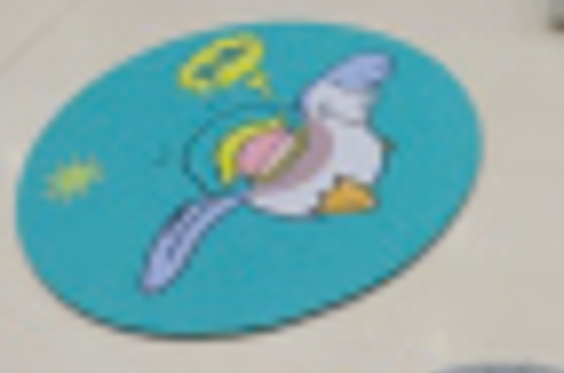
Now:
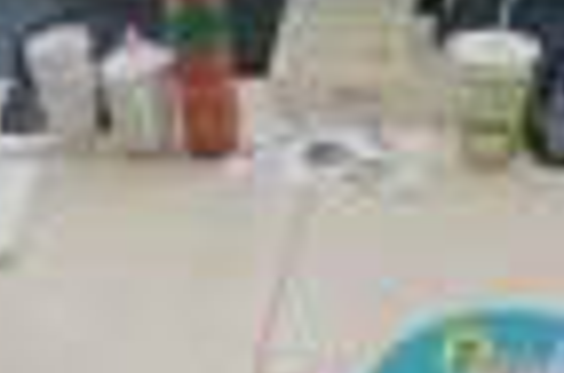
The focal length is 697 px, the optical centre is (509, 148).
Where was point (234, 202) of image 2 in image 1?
out of view
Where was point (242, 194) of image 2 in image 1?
out of view
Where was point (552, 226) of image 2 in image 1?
out of view
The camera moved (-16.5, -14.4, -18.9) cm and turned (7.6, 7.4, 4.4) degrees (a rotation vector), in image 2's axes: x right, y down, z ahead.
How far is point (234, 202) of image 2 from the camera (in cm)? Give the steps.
Match in image 1: out of view, so can't triangulate
Depth ≈ 66.4 cm
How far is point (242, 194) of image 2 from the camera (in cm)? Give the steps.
Match in image 1: out of view, so can't triangulate
Depth ≈ 67.7 cm
